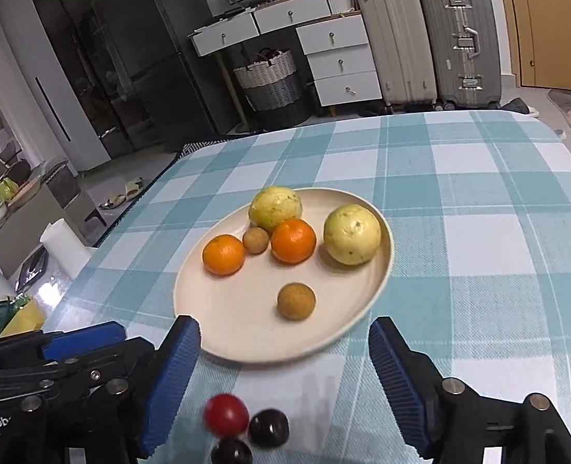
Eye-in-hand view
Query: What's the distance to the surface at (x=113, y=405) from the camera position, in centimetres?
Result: 6.5 cm
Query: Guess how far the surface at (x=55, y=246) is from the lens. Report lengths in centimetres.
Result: 53.1 cm
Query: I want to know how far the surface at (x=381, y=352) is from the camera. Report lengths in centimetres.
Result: 10.2 cm
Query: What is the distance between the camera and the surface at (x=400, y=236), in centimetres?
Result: 27.9 cm
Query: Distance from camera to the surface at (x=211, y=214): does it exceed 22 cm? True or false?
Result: true
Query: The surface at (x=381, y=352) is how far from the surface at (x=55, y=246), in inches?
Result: 26.2 in
